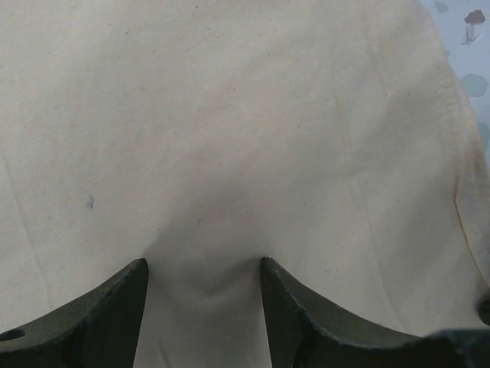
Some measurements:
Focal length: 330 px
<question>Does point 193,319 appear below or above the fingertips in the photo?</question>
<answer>below</answer>
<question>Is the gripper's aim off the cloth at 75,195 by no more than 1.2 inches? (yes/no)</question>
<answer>no</answer>
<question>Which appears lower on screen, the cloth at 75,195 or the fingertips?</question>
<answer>the fingertips</answer>
